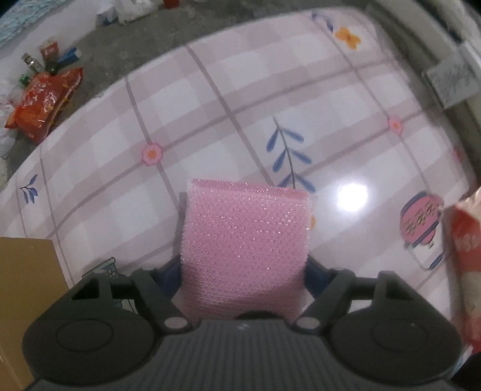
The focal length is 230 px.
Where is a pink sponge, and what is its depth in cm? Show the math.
Pixel: (246, 238)
Edge pixels: (181, 249), (305, 260)
Size in pixels = sqrt((305 - 181)**2 + (260 - 249)**2) = 124 px
Actual size ~ 7.1 cm
Depth = focal length * actual size / size in pixels = 230 * 7.1 / 124 = 13.2 cm
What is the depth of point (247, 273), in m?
0.119
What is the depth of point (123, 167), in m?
0.173
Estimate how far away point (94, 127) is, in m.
0.179
